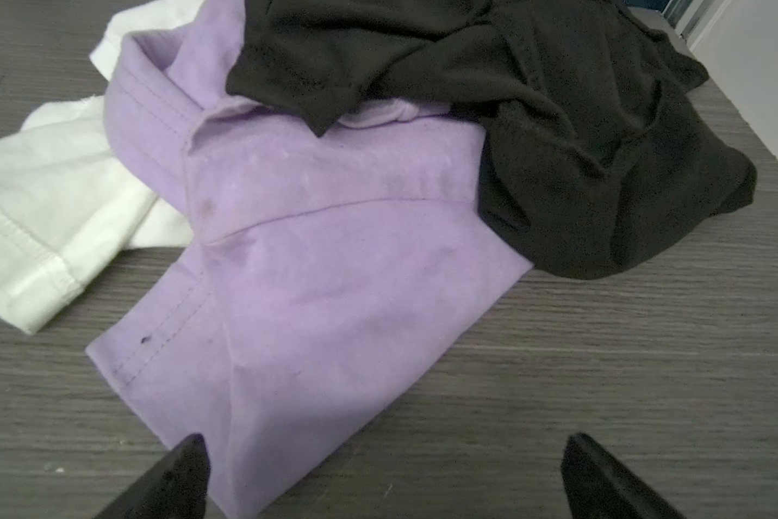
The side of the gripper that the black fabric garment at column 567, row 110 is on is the right.
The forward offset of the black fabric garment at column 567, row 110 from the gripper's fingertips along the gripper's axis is 2.9 inches.
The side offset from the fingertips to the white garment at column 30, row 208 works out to 5.2 inches left.
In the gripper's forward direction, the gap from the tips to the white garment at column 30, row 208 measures 2.7 inches.
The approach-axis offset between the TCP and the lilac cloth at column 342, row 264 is 2.4 inches.
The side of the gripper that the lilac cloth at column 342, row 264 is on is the left.
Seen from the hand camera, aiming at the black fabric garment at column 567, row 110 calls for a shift up.
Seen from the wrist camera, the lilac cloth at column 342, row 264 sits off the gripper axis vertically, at 0.7 inches up.
